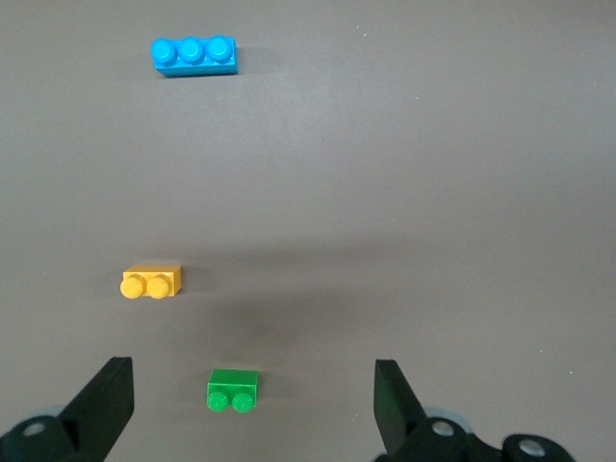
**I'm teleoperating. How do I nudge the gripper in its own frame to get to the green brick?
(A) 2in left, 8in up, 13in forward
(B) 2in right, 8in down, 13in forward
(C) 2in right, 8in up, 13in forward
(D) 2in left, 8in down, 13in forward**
D

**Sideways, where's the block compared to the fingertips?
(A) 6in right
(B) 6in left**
B

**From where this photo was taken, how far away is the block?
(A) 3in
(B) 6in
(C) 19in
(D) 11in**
C

